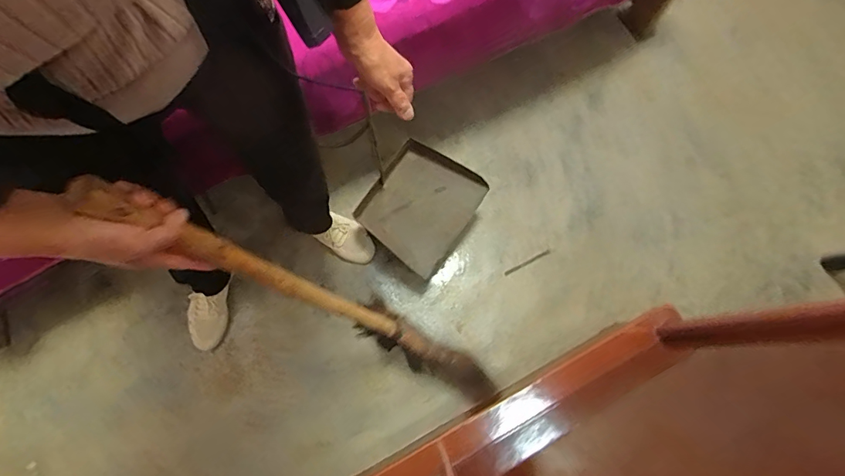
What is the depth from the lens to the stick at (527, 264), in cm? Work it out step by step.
Edge pixels: (504, 275), (550, 250)
Actual size parallel to the image plane ≈ 14.5 cm
Size in pixels = √((550 - 504)² + (275 - 250)²) = 52 px
Focal length ≈ 430 px
Depth = focal length × actual size / size in pixels = 430 × 14.5 / 52 = 119.9 cm
